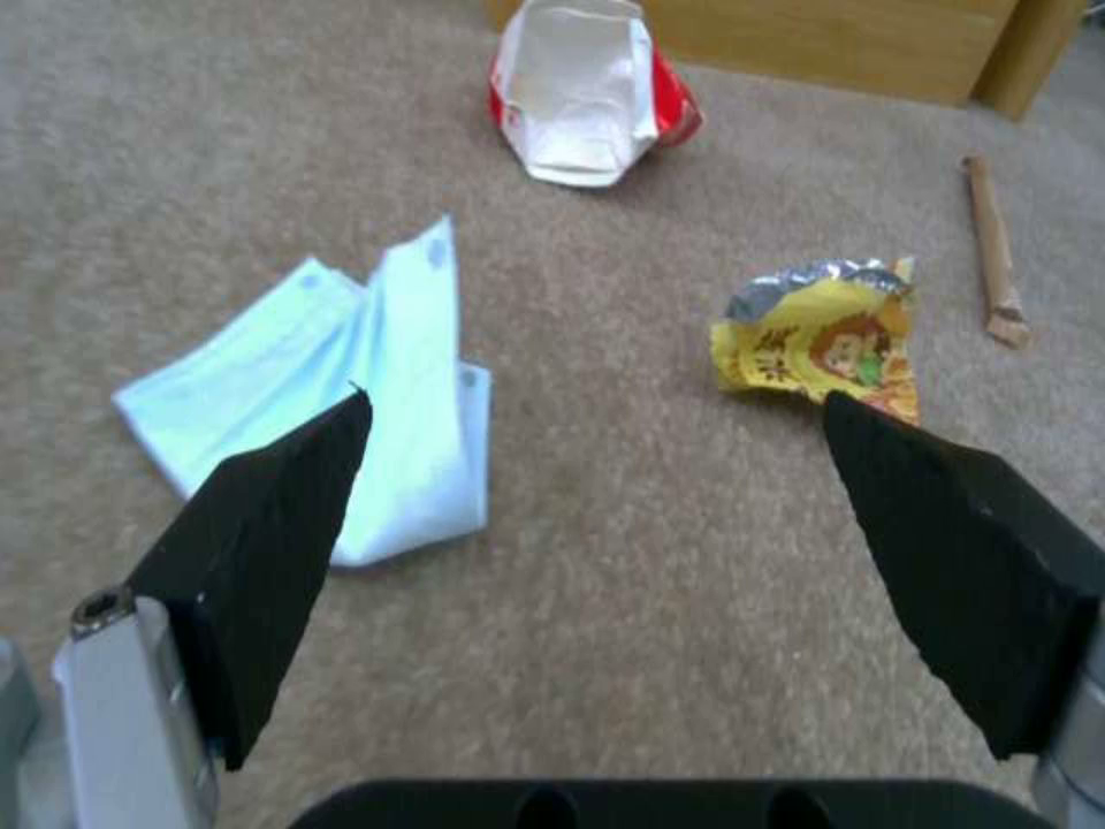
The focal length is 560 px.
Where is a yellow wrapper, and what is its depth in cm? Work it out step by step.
Location: (823, 339)
Edge pixels: (710, 346), (908, 340)
Span in the image = sqrt((908 - 710)^2 + (346 - 340)^2) = 198 px
Actual span: about 9.3 cm
Depth = focal length * actual span / span in the image = 560 * 9.3 / 198 = 26.3 cm
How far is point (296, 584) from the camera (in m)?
0.094
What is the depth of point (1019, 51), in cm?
67.1
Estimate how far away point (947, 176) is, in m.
0.558
